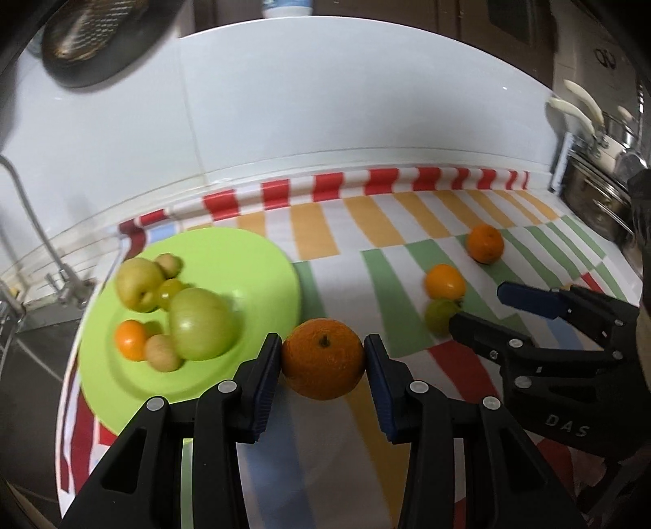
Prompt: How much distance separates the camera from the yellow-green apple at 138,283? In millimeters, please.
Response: approximately 168 mm

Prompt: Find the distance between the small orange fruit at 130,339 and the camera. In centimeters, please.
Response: approximately 14.0 cm

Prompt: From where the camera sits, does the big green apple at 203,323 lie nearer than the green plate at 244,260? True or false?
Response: true

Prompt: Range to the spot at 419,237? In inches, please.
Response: approximately 10.1 in

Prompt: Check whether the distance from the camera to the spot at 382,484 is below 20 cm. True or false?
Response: true

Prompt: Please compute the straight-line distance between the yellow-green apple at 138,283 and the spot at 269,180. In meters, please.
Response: approximately 0.190 m

